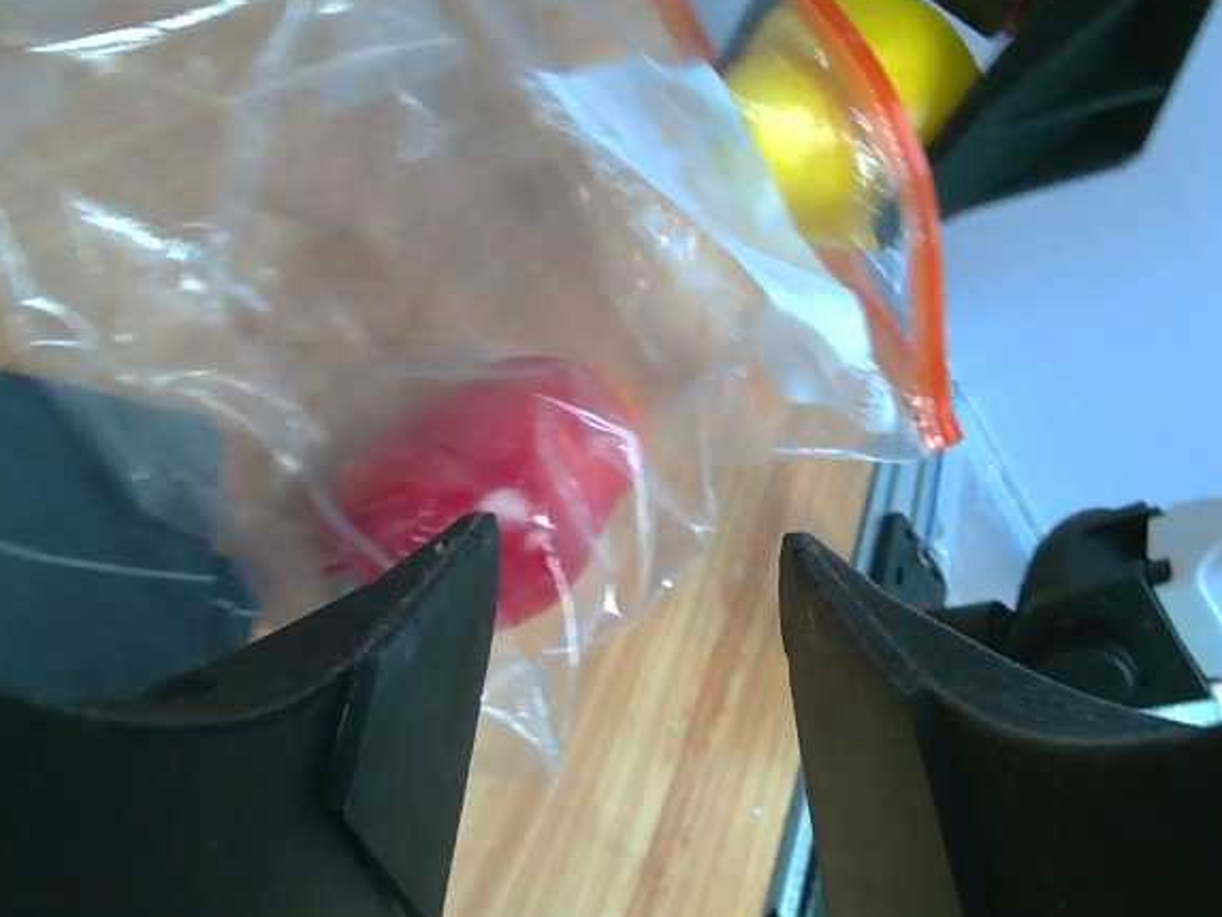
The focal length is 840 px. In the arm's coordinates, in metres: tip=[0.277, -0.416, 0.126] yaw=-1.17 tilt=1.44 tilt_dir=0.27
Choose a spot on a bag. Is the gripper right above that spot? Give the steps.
Bag: pixel (372, 197)
Where the gripper would land: (322, 648)
Gap right in the image ≈ -0.020 m, after correcting for the viewing angle (in raw pixels, the point is right of the landing spot)
Gap up in the image ≈ 0.145 m
Image right, in the arm's axes = (cos(yaw), sin(yaw)) = (cos(-1.17), sin(-1.17)) = (0.390, -0.921)
Image up, in the arm's axes = (-sin(yaw), cos(yaw)) = (0.921, 0.390)
Move = gap right × image right + gap up × image up = -0.020 × (0.390, -0.921) + 0.145 × (0.921, 0.390) = (0.126, 0.075) m
Goal = tip + move = (0.277, -0.416) + (0.126, 0.075) = (0.403, -0.341) m
Length of the move = √(0.126² + 0.075²) = 0.147 m
Lined up (within 0.02 m)? 0.147 ≥ 0.02, so no
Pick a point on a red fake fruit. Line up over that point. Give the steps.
Red fake fruit: pixel (487, 474)
Where the gripper would land: (322, 648)
Gap right in the image ≈ 0.005 m
Gap up in the image ≈ 0.034 m
Image right, in the arm's axes = (cos(yaw), sin(yaw)) = (cos(-1.17), sin(-1.17)) = (0.390, -0.921)
Image up, in the arm's axes = (-sin(yaw), cos(yaw)) = (0.921, 0.390)
Move = gap right × image right + gap up × image up = 0.005 × (0.390, -0.921) + 0.034 × (0.921, 0.390) = (0.033, 0.009) m
Goal = tip + move = (0.277, -0.416) + (0.033, 0.009) = (0.310, -0.407) m
Length of the move = √(0.033² + 0.009²) = 0.034 m
Lined up before the move (within 0.02 m)? 0.034 ≥ 0.02, so no
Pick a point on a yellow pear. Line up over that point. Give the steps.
Yellow pear: pixel (832, 99)
Where the gripper would land: (322, 648)
Gap right in the image ≈ 0.033 m
Gap up in the image ≈ 0.121 m
Image right, in the arm's axes = (cos(yaw), sin(yaw)) = (cos(-1.17), sin(-1.17)) = (0.390, -0.921)
Image up, in the arm's axes = (-sin(yaw), cos(yaw)) = (0.921, 0.390)
Move = gap right × image right + gap up × image up = 0.033 × (0.390, -0.921) + 0.121 × (0.921, 0.390) = (0.124, 0.017) m
Goal = tip + move = (0.277, -0.416) + (0.124, 0.017) = (0.401, -0.399) m
Length of the move = √(0.124² + 0.017²) = 0.125 m
Lined up before the move (within 0.02 m)? 0.125 ≥ 0.02, so no
